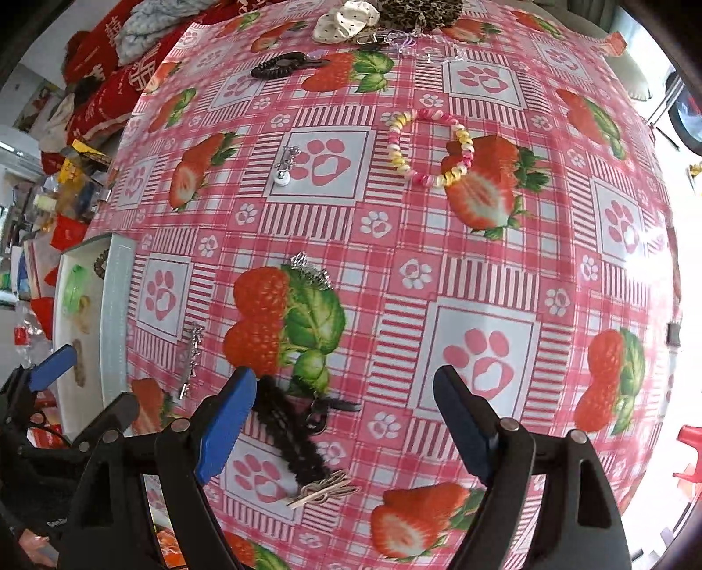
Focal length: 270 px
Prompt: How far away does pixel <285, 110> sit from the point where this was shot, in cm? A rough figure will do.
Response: 20 cm

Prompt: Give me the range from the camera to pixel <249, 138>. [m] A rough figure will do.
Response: 0.20 m

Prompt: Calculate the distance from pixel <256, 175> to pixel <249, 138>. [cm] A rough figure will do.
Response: 5 cm

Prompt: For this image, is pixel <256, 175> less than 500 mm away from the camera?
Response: Yes

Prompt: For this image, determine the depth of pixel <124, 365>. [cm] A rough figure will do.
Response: 20 cm

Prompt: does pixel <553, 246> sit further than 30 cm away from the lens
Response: No

